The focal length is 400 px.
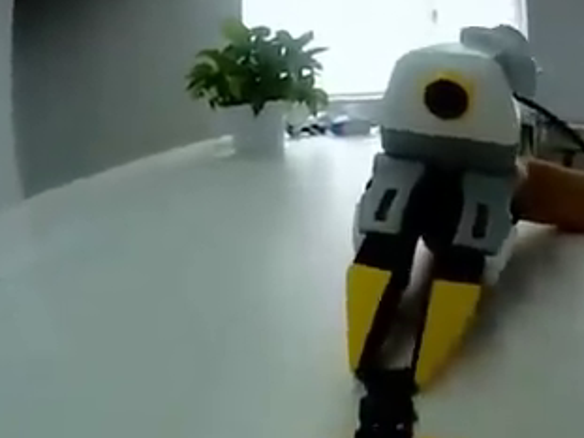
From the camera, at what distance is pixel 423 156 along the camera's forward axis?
0.213 metres

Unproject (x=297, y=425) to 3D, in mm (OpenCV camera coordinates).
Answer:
(0, 78, 137)

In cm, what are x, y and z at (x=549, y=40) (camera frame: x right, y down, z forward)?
(143.3, -111.4, 181.0)

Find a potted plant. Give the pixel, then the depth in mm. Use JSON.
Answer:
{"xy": [252, 81], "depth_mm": 934}

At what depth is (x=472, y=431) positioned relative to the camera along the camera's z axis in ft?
0.385

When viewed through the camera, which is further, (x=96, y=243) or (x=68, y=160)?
(x=68, y=160)

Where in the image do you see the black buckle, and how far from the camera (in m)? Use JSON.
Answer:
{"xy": [385, 406], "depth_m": 0.132}

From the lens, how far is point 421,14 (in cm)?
209.1

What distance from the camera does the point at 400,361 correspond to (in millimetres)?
165

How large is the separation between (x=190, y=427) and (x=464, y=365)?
0.121 metres

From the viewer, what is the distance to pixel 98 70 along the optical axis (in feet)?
8.748

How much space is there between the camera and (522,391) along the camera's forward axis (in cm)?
13.0

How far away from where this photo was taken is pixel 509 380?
13.8 centimetres

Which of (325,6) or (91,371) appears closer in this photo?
(91,371)

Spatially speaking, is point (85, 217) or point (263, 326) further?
point (85, 217)

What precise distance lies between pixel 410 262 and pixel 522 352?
0.073m

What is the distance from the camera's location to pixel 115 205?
23.54 inches

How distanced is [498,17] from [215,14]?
1.769 meters

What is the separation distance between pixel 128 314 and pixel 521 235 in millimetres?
309
